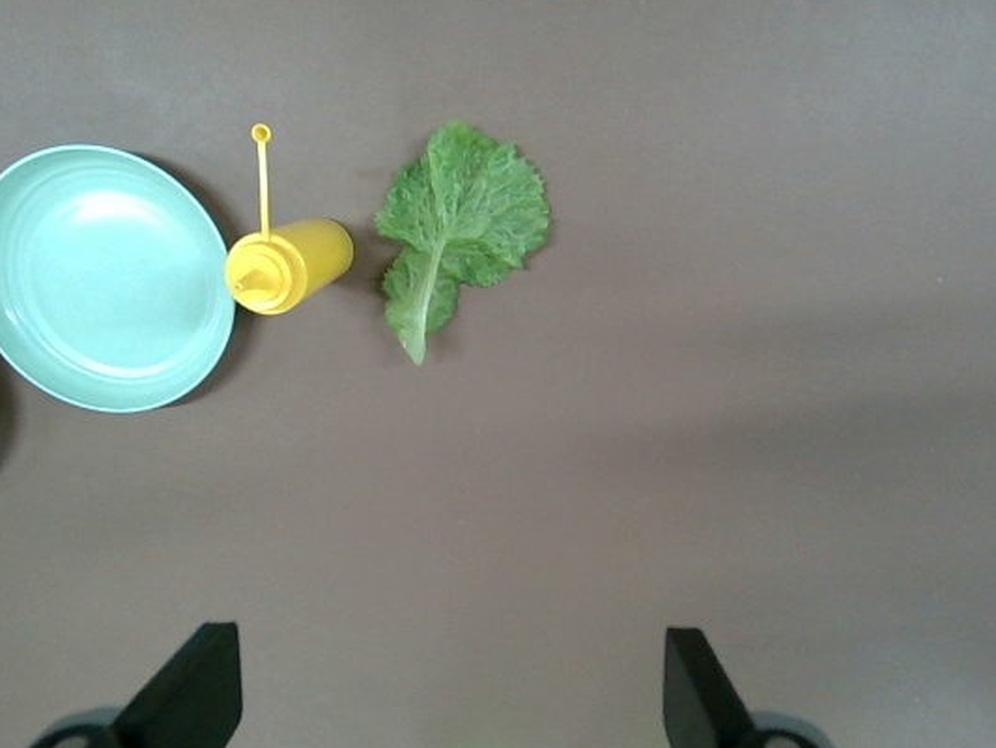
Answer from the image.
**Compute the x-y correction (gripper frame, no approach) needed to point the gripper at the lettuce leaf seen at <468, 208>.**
0.6 inches to the left, then 5.6 inches up.

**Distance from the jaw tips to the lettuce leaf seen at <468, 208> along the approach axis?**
15.0 inches.

